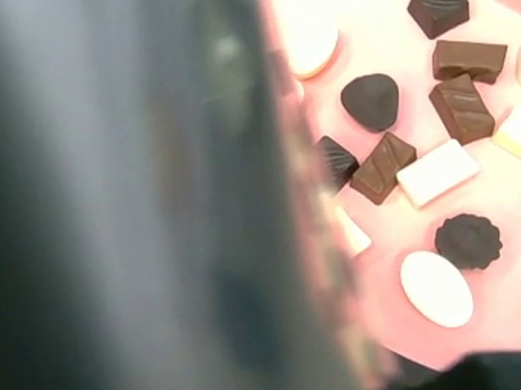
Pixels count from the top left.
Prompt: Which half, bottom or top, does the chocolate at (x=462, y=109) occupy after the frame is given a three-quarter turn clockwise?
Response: top

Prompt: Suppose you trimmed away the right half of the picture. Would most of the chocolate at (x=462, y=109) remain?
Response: no

